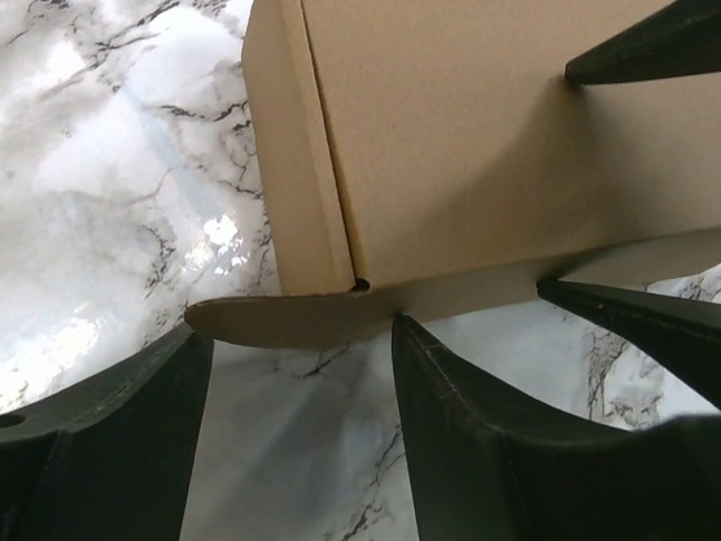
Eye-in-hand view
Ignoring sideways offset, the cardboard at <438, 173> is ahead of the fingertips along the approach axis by 20mm.
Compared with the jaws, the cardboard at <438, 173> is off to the right.
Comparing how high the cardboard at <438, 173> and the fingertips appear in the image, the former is higher.
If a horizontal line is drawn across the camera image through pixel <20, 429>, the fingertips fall above it.
